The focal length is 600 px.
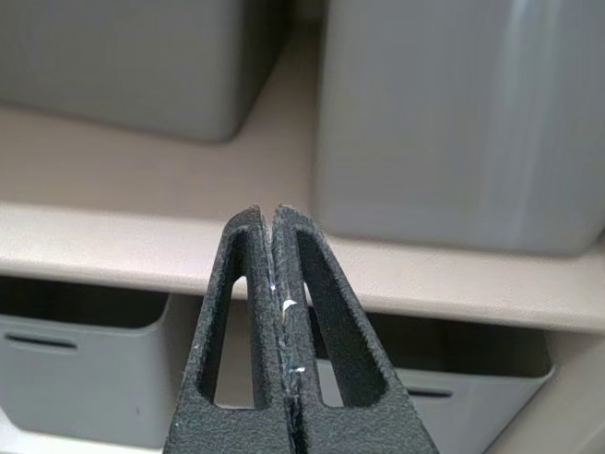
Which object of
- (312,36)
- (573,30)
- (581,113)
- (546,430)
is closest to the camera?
(573,30)

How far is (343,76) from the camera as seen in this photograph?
1.247 ft

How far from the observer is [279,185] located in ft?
1.770

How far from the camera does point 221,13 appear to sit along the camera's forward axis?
468mm

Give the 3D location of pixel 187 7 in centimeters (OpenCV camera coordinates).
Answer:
(-9.2, -17.2, 46.3)

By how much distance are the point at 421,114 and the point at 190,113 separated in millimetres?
232

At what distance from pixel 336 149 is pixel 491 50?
4.55 inches

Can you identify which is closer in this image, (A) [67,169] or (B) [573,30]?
(B) [573,30]

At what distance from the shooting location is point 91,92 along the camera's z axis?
543mm

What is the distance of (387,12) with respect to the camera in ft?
1.131

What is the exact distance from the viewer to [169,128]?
0.560 m

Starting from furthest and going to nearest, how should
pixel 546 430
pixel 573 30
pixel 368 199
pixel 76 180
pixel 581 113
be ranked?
pixel 546 430 > pixel 76 180 > pixel 368 199 > pixel 581 113 > pixel 573 30

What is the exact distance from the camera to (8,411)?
0.696 metres

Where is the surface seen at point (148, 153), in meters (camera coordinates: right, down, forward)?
(-0.148, -0.070, 0.554)

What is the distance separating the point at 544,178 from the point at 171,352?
0.382 m

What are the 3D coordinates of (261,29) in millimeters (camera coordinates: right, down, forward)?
(-41, -186, 561)

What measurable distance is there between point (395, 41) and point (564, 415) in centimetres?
40.4

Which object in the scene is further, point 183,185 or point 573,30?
point 183,185

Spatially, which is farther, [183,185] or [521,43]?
[183,185]

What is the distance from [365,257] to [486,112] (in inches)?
5.87

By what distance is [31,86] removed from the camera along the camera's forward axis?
552 millimetres

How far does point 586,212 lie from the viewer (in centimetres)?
47.2

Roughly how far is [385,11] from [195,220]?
0.236 meters
